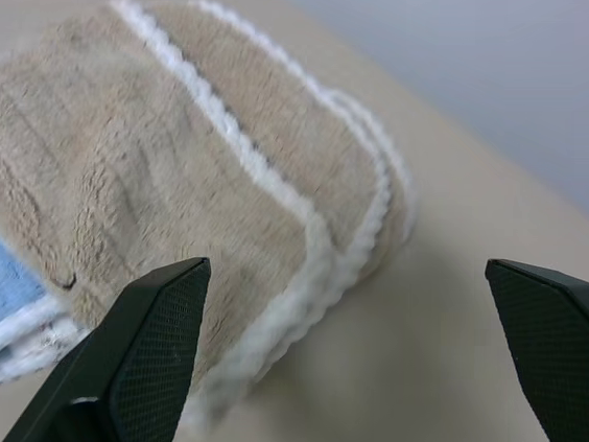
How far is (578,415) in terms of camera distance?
2.65 inches

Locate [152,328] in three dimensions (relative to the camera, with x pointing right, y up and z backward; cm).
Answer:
(-2.4, -1.8, -6.9)

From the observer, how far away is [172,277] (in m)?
0.082

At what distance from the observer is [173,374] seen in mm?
78

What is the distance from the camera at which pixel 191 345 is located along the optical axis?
91 mm

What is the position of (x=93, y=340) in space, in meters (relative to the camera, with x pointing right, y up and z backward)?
(-0.031, -0.019, -0.064)

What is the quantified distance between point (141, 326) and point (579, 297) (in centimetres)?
7.5

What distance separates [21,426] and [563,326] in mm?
87

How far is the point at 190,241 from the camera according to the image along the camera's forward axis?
0.133 m

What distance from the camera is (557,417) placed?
73mm

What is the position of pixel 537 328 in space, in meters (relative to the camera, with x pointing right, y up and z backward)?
(0.048, -0.021, -0.080)

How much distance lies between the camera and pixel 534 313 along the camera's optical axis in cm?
8.1

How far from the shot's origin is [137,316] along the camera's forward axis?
68mm

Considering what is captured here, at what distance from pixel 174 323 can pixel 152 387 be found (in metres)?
0.014

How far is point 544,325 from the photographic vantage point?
77 millimetres

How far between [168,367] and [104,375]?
0.019 metres
